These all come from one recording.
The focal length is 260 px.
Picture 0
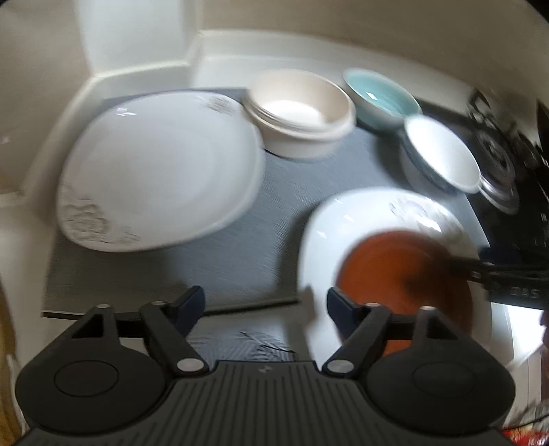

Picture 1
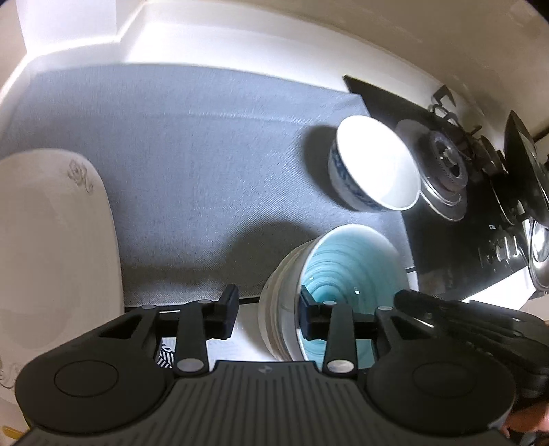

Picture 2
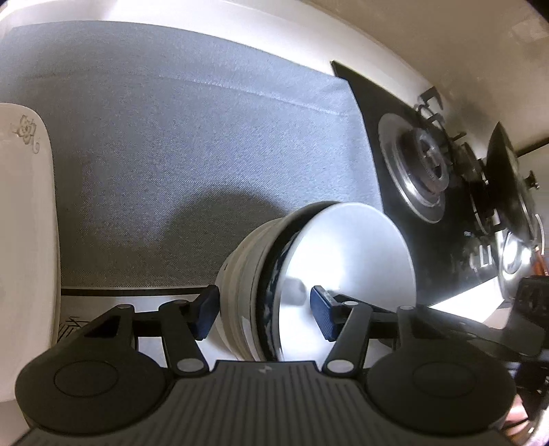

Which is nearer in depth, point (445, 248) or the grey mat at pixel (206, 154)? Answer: grey mat at pixel (206, 154)
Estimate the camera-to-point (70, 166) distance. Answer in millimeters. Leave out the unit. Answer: 159
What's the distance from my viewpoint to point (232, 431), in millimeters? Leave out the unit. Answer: 38
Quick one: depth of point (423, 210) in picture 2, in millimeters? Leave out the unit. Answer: 358
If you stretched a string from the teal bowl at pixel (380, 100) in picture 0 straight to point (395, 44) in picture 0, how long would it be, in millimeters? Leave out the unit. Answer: 212
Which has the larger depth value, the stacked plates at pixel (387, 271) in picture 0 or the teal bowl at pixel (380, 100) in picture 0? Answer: teal bowl
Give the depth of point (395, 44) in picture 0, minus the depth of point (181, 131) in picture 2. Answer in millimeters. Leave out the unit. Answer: 175
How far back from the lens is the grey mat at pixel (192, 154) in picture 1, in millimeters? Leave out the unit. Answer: 245
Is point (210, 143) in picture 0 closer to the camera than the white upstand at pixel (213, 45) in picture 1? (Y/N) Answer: Y.
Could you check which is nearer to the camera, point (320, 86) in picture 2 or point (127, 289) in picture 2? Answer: point (127, 289) in picture 2
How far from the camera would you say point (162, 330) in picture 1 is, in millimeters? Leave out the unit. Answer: 89
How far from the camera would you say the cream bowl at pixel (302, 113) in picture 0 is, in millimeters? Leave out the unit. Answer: 315
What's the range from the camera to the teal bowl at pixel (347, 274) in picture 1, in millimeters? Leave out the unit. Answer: 195
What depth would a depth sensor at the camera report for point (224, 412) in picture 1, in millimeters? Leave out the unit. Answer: 44
